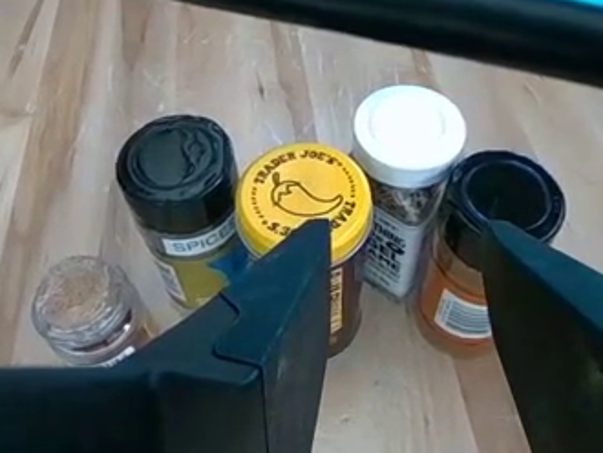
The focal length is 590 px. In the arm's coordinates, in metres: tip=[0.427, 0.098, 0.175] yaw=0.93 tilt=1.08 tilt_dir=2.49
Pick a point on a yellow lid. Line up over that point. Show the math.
Yellow lid: at (304, 183)
Spot straight below the gripper: below the picture
Offset right in the picture ~ -0.027 m
Offset up in the picture ~ 0.073 m
Picture right, in the arm's axes = (cos(yaw), sin(yaw)) = (cos(0.93), sin(0.93)) = (0.598, 0.802)
Picture up, in the arm's axes = (-sin(yaw), cos(yaw)) = (-0.802, 0.598)
Move = offset right * picture right + offset up * picture up = -0.027 * (0.598, 0.802) + 0.073 * (-0.802, 0.598) = (-0.075, 0.022) m
Goal = tip + move = (0.427, 0.098) + (-0.075, 0.022) = (0.352, 0.120) m
Length of the move = sqrt((-0.075)**2 + 0.022**2) = 0.078 m
Lined up before the move (within 0.02 m)? 0.078 >= 0.02, so no
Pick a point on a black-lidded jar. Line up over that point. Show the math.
Black-lidded jar: at (174, 161)
Spot straight below the gripper: below the picture
Offset right in the picture ~ -0.077 m
Offset up in the picture ~ 0.083 m
Picture right, in the arm's axes = (cos(yaw), sin(yaw)) = (cos(0.93), sin(0.93)) = (0.598, 0.802)
Picture up, in the arm's axes = (-sin(yaw), cos(yaw)) = (-0.802, 0.598)
Move = offset right * picture right + offset up * picture up = -0.077 * (0.598, 0.802) + 0.083 * (-0.802, 0.598) = (-0.113, -0.012) m
Goal = tip + move = (0.427, 0.098) + (-0.113, -0.012) = (0.314, 0.086) m
Length of the move = sqrt((-0.113)**2 + (-0.012)**2) = 0.114 m
Lined up before the move (within 0.02 m)? 0.114 >= 0.02, so no
